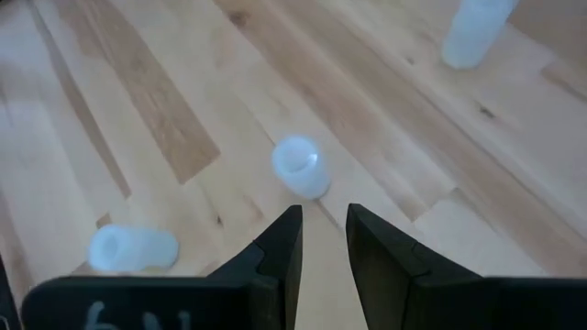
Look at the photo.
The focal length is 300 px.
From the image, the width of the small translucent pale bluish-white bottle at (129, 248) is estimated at 3.1 centimetres.
